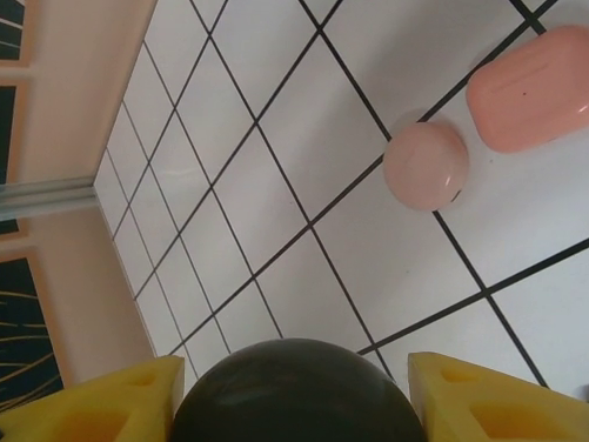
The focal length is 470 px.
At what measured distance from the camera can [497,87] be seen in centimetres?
21.3

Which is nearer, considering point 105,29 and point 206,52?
point 206,52

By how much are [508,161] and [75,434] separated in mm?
227

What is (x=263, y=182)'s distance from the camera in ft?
1.29

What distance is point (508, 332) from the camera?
9.98 inches

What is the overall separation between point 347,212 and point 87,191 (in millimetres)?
589

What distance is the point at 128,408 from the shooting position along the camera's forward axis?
6.9 cm

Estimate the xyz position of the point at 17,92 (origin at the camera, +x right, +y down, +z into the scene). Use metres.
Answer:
(-0.334, -0.155, 0.545)

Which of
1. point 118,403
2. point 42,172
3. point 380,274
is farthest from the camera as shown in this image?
point 42,172

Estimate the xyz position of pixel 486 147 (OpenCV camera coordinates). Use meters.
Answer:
(0.101, -0.039, 0.243)

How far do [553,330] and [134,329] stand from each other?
1.973 feet

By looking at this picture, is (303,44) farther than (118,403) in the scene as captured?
Yes

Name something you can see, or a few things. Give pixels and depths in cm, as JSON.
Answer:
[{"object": "round pink case", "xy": [426, 165], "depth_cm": 25.1}, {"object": "oblong pink case", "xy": [541, 87], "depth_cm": 19.9}]

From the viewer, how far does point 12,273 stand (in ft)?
2.21

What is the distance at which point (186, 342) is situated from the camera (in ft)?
1.86

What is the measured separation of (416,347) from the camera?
11.91 inches

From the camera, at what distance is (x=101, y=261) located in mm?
738

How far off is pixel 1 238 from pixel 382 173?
0.63 m
